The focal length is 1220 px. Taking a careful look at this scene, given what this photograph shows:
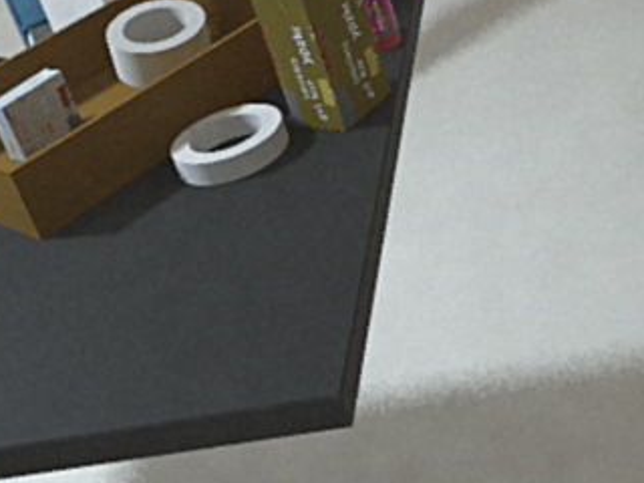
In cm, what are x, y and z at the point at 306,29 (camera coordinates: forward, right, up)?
(111.3, -1.4, 19.6)

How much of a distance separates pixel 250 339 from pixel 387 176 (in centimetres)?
24.2

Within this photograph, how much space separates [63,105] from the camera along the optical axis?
53.40 inches

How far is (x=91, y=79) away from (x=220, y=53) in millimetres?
298

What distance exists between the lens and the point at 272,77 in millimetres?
1310

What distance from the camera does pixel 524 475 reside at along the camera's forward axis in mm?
1788

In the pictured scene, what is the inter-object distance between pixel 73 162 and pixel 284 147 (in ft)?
0.663

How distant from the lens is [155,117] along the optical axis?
1.221 m

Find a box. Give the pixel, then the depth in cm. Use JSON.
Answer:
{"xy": [314, 25], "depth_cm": 111.2}

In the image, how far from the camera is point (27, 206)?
1.147 metres

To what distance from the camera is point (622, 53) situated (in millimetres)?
2822

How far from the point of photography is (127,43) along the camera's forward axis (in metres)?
1.335

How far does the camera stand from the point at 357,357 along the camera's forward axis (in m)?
0.884

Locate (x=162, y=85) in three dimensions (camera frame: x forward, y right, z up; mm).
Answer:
(1218, -161, 156)
